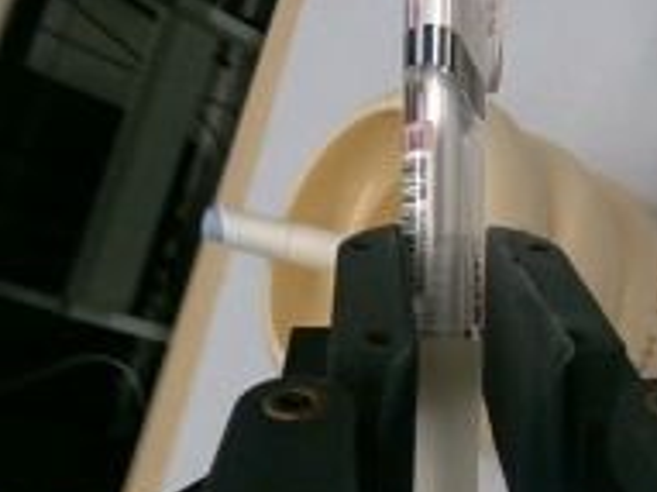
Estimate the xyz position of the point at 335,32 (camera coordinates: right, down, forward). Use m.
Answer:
(0.006, -0.133, 0.475)

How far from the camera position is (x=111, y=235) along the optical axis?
1.838 m

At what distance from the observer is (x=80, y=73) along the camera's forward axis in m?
1.744

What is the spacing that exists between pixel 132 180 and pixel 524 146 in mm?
1745

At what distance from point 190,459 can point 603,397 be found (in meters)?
0.409

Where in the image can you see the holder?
[586, 249]

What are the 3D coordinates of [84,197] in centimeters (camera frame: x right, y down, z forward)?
(-55.9, -10.9, 178.6)

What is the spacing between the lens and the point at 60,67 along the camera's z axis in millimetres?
1714

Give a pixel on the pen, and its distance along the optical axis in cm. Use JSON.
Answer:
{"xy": [448, 80], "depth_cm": 9.2}

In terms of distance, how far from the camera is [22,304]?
1625 mm

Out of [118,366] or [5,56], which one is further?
[118,366]

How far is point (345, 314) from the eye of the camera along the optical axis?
82 millimetres

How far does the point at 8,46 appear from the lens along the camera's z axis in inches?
44.27

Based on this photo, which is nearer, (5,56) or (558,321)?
(558,321)

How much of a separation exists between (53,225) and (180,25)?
1.856ft

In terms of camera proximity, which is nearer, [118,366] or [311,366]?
[311,366]

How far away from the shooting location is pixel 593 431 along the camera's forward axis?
74mm

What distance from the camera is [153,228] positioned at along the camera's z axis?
6.230 ft

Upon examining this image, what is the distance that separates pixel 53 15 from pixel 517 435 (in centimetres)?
178.7
